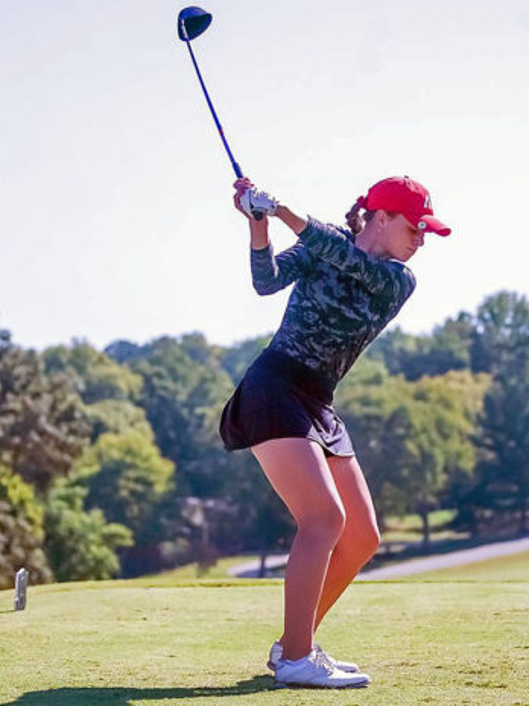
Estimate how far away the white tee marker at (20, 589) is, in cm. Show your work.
Opposite edges: (22, 567), (19, 611)
Actual size across the line of sight ≈ 35.7 cm
Apparent size = √((22 - 19)² + (611 - 567)²) = 44 px
Focal length ≈ 1380 px
Distance from the camera = focal length · actual size / apparent size = 1380 · 35.7 / 44 = 1119.7 cm
